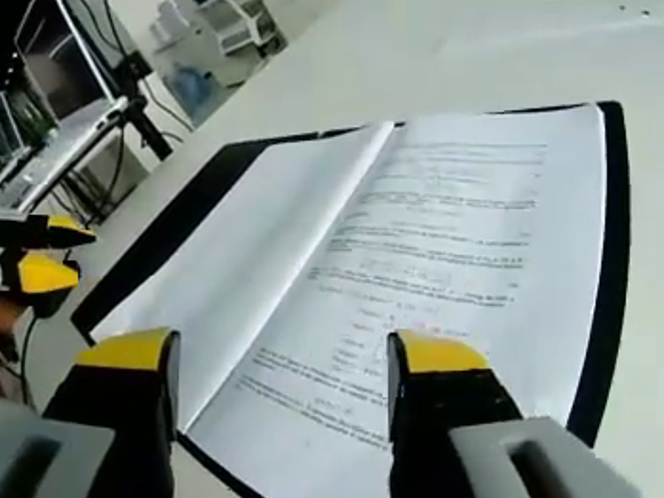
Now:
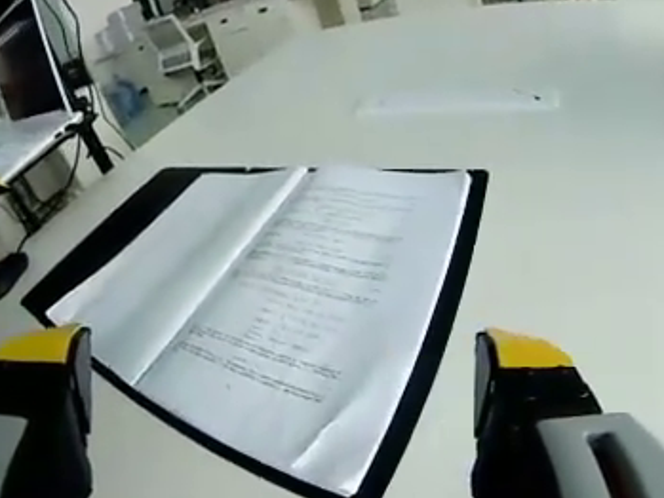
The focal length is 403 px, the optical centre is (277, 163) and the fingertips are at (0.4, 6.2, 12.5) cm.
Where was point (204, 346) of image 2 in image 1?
[275, 385]
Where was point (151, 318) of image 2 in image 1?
[211, 337]
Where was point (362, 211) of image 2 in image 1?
[475, 170]
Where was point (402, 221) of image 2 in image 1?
[530, 178]
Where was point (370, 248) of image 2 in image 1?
[494, 220]
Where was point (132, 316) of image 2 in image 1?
[193, 329]
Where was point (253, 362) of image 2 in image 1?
[344, 406]
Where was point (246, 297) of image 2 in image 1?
[330, 308]
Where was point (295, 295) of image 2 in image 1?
[398, 301]
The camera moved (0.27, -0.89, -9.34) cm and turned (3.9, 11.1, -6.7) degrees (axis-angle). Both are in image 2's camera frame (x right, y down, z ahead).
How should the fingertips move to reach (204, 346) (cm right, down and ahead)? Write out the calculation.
In image 1: (275, 385)
Lens distortion: significant, but it mostly cancels in the depth
With the camera's turn undone = (275, 385) rotated by (-3.9, -11.1, 6.7) degrees = (164, 422)
Shift in y = 422 - 346 = 76 px
Pixels from centre = 422 - 163 = 259 px
Depth = (focal length * move down - pixels from centre * move ahead) / shift = (403 * (-0.89) - 259 * (-9.34)) / 76 = (-358.67 - (-2419.06)) / 76 = 2060.39 / 76 = 27.1 cm
Right of the camera ~ -5.4 cm
Down from the camera ~ 13.5 cm
Offset = (right, down, depth) - fingertips = (-5.4, 13.5, 27.1) - (0.4, 6.2, 12.5) = (-5.8, 7.3, 14.6) cm
If I closed now, would that point be between the fingertips? no
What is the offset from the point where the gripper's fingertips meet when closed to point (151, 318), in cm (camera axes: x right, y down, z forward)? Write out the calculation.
In image 1: (211, 337)
Lens distortion: too large to triangulate
Estimated depth ~ 32.7 cm
Right of the camera ~ -11.2 cm
Down from the camera ~ 13.8 cm
Offset = (right, down, depth) - fingertips = (-11.2, 13.8, 32.7) - (0.4, 6.2, 12.5) = (-11.6, 7.6, 20.2) cm
If I closed now, would that point be between the fingertips? no
